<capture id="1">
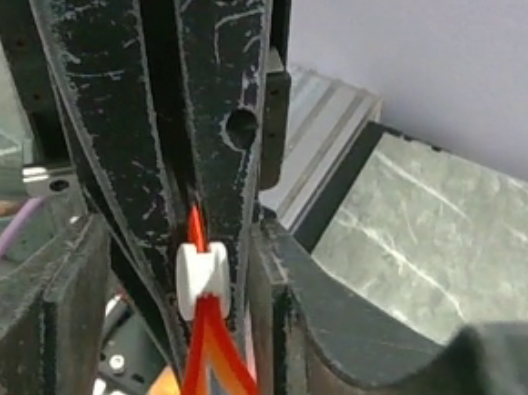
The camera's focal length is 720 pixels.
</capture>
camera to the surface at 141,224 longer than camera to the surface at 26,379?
Yes

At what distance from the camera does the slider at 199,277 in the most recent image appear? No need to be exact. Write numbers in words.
Six inches

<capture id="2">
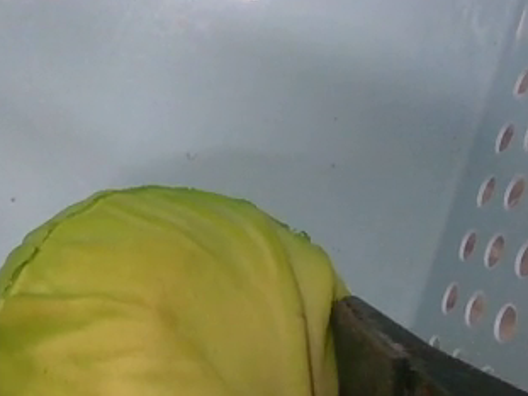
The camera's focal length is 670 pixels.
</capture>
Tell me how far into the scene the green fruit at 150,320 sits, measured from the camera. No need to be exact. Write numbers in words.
Four inches

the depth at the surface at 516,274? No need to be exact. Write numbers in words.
Six inches

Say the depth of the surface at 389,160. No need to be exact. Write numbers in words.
Eight inches

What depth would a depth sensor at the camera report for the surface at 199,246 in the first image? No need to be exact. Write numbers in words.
Six inches

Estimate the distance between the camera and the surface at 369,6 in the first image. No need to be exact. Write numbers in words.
Twenty-six inches

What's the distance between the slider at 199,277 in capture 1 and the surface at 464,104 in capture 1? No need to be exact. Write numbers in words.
Twenty-three inches

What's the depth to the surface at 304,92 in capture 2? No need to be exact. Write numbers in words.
Eight inches

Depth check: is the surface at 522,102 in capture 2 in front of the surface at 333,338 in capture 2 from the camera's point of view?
No

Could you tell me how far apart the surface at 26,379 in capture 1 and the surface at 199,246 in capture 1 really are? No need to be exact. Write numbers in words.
Four inches

